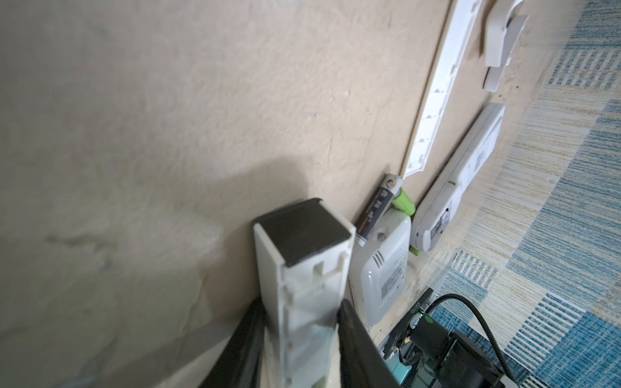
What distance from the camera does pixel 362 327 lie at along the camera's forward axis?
0.243 feet

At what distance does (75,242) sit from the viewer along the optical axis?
4.6 centimetres

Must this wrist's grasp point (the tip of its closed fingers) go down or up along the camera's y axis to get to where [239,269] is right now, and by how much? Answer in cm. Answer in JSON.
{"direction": "up", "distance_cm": 2.3}

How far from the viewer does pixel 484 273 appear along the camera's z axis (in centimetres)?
60.9

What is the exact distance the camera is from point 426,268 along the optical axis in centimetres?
36.8

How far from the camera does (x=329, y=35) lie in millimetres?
66

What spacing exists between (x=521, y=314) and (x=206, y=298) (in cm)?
82.5

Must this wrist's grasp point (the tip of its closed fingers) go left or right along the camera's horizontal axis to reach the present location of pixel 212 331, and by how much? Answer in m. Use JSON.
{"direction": "left", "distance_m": 0.032}

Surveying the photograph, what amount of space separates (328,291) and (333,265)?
0.034 ft

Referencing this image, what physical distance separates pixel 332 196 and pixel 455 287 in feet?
2.602

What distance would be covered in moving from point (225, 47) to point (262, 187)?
3.8cm

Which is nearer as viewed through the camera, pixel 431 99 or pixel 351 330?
pixel 351 330

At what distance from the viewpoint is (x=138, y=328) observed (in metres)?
0.063

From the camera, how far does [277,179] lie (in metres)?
0.075

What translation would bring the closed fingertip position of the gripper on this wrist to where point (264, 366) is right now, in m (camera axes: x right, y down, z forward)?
(-0.018, 0.042, 0.027)

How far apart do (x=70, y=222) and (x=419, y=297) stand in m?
0.557

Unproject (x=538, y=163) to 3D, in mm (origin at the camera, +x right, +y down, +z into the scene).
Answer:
(565, -51, 509)

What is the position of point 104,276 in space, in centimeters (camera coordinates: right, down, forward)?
(-4.6, 2.0, 5.2)

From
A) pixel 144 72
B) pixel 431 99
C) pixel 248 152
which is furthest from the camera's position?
pixel 431 99

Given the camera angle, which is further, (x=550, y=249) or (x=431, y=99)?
(x=550, y=249)

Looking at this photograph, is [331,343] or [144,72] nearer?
[144,72]

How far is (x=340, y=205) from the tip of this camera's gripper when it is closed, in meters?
0.050

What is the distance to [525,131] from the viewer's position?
51.7 centimetres

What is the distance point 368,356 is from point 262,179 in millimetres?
59

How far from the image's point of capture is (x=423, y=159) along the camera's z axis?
0.490 feet

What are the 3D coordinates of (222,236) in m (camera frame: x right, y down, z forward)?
(-0.024, 0.015, 0.069)

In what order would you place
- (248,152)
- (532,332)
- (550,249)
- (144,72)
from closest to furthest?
1. (144,72)
2. (248,152)
3. (550,249)
4. (532,332)
